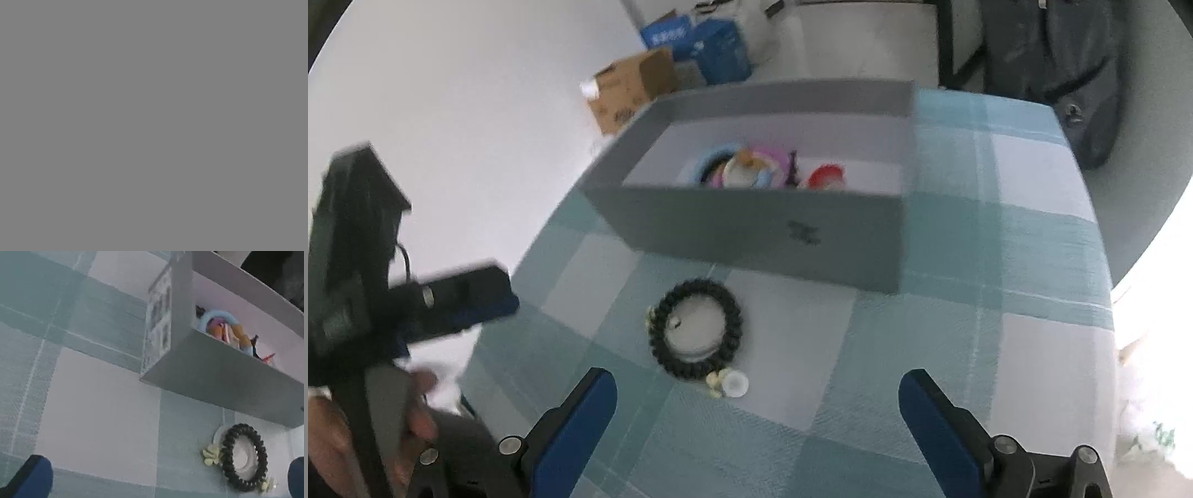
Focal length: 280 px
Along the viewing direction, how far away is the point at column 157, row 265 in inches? 10.1 inches
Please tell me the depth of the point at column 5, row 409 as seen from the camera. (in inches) 5.2 inches
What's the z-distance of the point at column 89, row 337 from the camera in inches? 7.1 inches
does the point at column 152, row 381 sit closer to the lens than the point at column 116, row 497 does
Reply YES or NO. NO
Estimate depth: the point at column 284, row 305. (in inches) 9.2 inches
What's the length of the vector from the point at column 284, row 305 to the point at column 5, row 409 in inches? 9.6 inches
